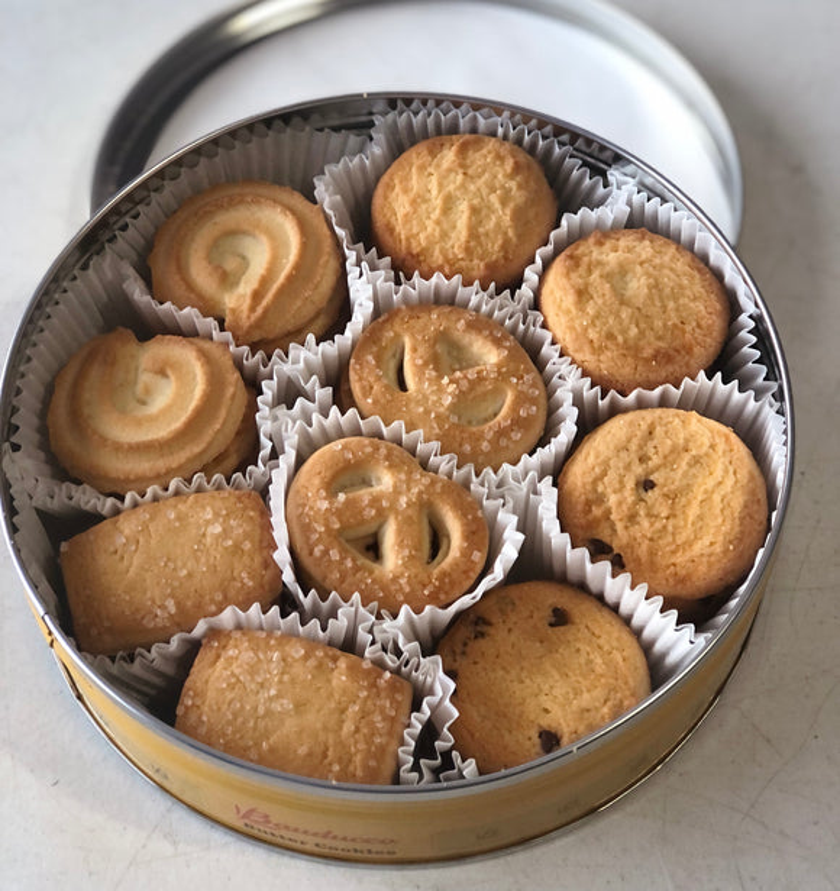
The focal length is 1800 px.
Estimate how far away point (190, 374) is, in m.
0.430
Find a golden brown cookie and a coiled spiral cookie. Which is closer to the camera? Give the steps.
Golden brown cookie: at (294, 706), depth ≈ 38.5 cm
Coiled spiral cookie: at (149, 412), depth ≈ 42.8 cm
Comparison: 38.5 < 42.8
Closer: golden brown cookie
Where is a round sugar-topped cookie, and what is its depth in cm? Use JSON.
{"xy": [538, 672], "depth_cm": 39.8}
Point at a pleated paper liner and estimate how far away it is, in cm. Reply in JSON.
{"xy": [426, 123], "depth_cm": 47.5}
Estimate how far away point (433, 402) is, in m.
0.425
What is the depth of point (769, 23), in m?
0.579
